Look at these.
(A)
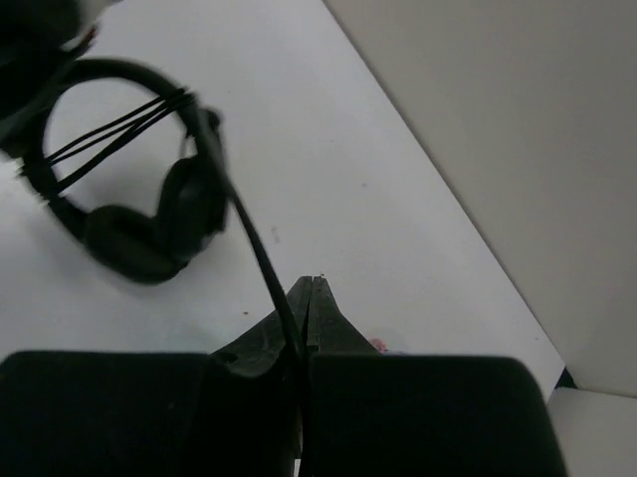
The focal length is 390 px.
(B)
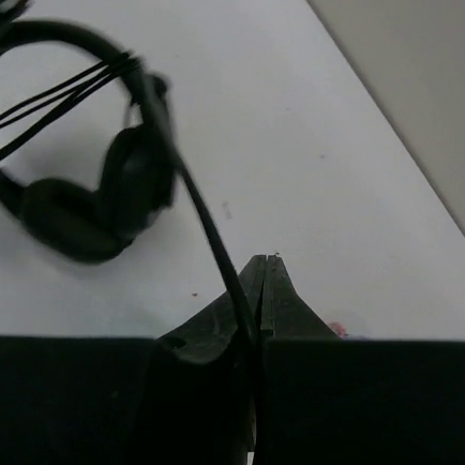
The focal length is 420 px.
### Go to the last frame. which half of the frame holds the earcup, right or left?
left

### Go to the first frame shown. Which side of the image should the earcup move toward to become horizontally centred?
right

